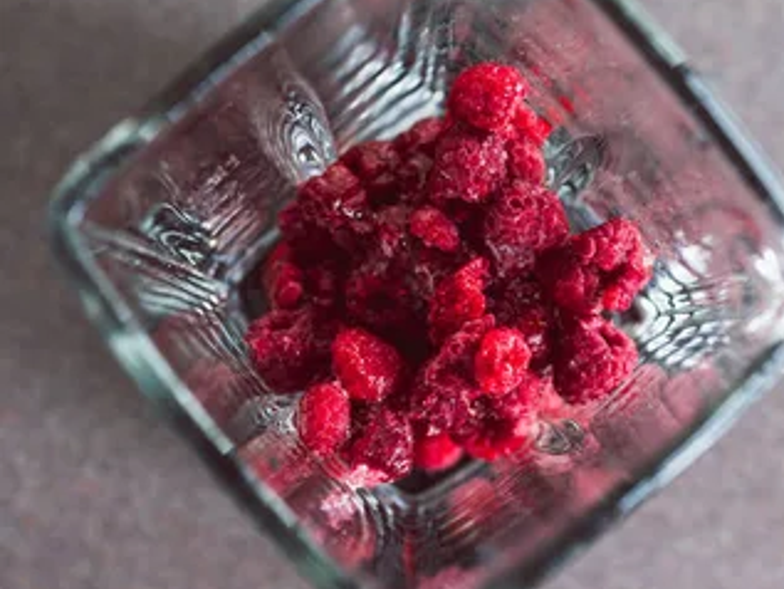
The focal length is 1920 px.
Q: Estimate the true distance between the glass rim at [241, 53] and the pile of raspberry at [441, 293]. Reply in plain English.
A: Straight line: 0.067 m.
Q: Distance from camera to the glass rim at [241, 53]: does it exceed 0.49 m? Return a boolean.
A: false
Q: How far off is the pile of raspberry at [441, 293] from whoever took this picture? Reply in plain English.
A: Roughly 0.412 m from the viewpoint.
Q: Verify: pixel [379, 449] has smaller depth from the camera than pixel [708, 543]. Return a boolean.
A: true
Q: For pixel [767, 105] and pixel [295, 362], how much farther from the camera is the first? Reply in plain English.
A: Depth difference is 0.118 m.
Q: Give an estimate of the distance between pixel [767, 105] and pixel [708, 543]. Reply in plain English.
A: Best guess: 0.125 m.
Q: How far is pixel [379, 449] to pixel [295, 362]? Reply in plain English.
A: I'd say 0.028 m.
